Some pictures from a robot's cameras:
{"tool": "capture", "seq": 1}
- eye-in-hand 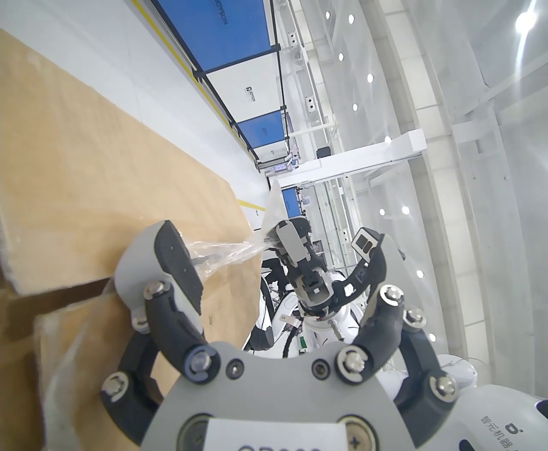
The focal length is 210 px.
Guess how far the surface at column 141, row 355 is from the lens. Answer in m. The depth is 0.07 m.
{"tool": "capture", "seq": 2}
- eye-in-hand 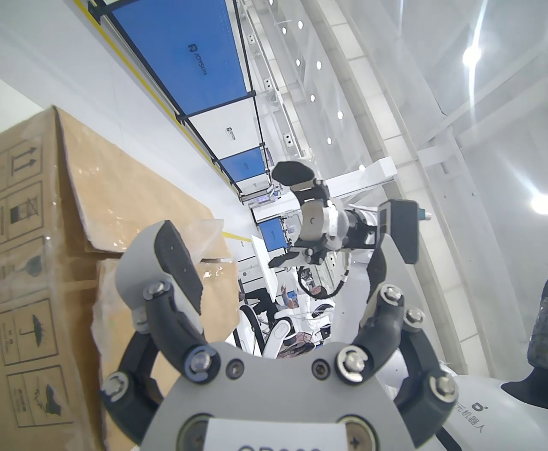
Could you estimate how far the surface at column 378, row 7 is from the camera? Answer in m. 4.24 m, roughly.
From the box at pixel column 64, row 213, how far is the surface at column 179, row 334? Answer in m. Around 0.13 m.
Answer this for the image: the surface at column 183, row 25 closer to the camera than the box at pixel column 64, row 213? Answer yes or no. no
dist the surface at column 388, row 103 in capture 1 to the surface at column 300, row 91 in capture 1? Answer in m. About 2.41 m.
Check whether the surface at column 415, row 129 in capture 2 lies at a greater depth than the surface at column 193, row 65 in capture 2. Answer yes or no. yes
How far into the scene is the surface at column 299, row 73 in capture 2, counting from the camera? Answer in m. Roughly 6.78 m.
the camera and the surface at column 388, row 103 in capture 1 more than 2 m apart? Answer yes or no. yes
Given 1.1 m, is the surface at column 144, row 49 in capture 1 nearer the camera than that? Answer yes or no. no
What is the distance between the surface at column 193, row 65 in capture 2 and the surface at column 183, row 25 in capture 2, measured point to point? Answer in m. They're about 0.39 m apart.
